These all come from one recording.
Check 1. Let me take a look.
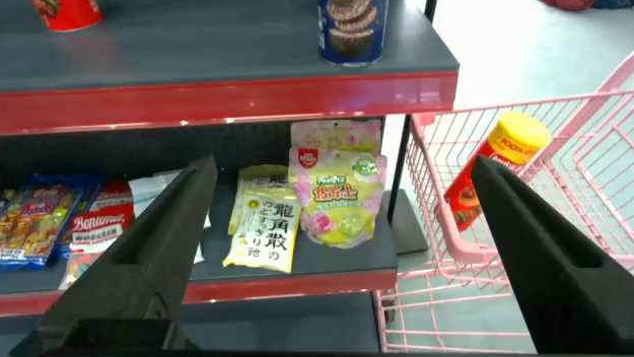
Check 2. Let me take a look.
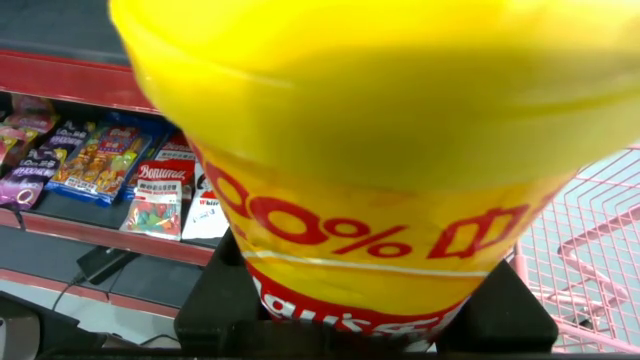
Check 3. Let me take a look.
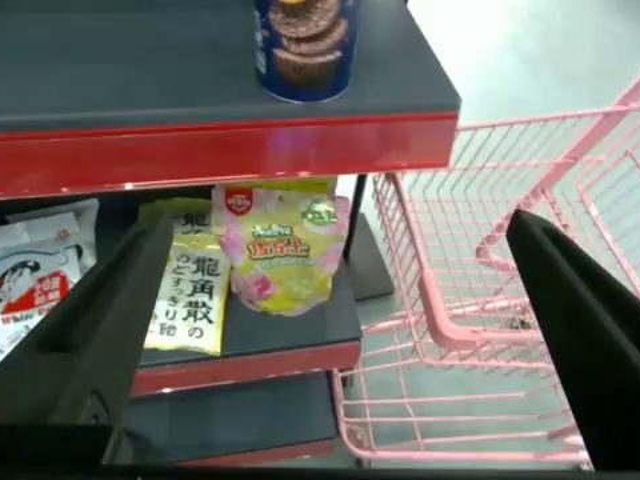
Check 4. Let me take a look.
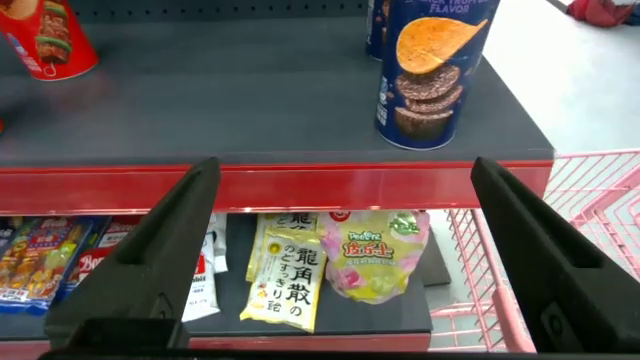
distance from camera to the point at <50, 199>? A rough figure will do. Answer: Around 0.27 m
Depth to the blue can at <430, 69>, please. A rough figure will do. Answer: Around 0.21 m
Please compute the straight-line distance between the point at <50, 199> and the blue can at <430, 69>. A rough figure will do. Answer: Around 0.31 m
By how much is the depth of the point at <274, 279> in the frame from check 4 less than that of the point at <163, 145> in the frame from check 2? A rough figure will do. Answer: 0.15 m
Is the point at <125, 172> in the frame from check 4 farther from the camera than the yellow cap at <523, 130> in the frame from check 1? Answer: No
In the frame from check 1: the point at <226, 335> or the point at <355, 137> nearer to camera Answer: The point at <355, 137>
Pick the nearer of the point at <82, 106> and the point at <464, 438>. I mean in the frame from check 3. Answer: The point at <82, 106>
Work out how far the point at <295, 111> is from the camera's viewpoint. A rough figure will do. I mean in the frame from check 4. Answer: Around 0.30 m
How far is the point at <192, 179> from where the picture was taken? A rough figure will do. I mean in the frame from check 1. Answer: Around 0.11 m
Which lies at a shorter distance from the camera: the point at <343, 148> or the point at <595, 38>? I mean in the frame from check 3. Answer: The point at <343, 148>
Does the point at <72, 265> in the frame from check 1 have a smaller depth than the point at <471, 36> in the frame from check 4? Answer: No
